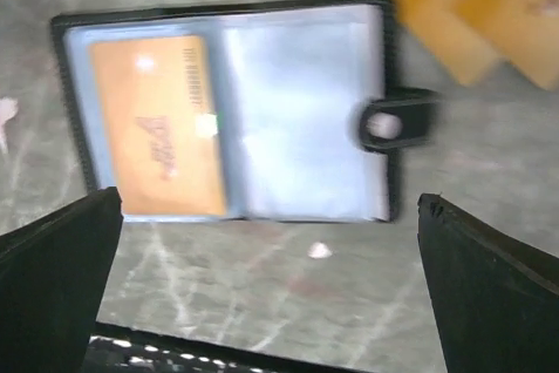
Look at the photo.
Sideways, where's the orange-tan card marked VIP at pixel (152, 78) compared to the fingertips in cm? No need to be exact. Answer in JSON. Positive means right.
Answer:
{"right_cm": -5}
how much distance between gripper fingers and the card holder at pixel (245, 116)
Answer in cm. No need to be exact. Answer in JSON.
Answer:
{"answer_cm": 8}
